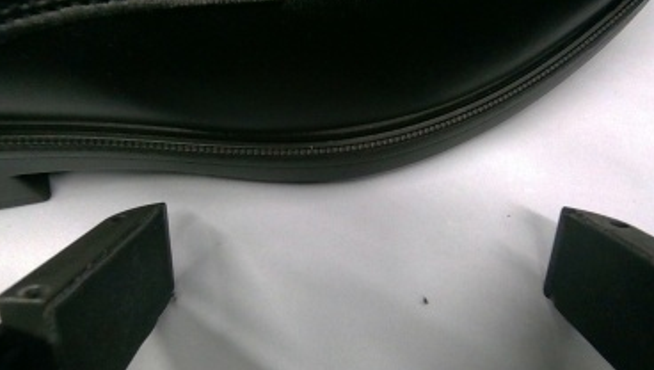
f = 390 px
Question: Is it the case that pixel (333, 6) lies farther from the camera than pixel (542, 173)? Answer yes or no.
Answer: no

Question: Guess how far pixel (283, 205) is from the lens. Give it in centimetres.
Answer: Approximately 13.3 cm.

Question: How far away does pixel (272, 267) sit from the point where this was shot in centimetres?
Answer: It's roughly 12.4 cm from the lens.

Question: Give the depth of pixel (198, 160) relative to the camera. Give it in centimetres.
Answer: Around 11.6 cm.

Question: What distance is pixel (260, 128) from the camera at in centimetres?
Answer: Depth: 11.4 cm.

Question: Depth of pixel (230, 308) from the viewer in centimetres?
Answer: Pixel (230, 308) sits about 11.9 cm away.

